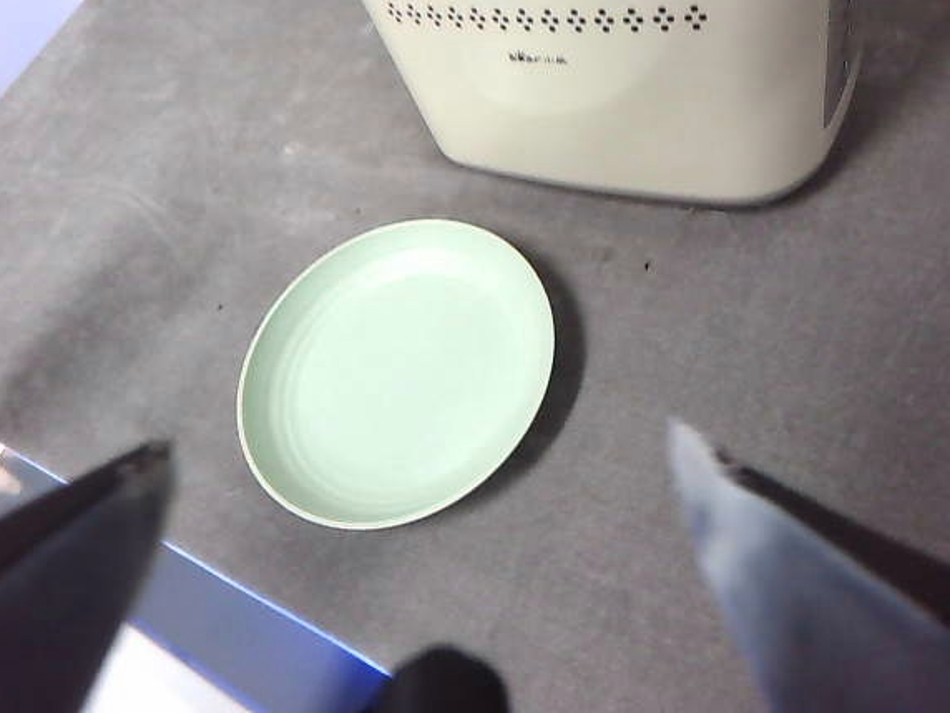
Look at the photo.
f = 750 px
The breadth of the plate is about 195 mm.
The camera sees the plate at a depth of 450 mm.
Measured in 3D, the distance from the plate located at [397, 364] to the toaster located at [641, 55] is 217 mm.
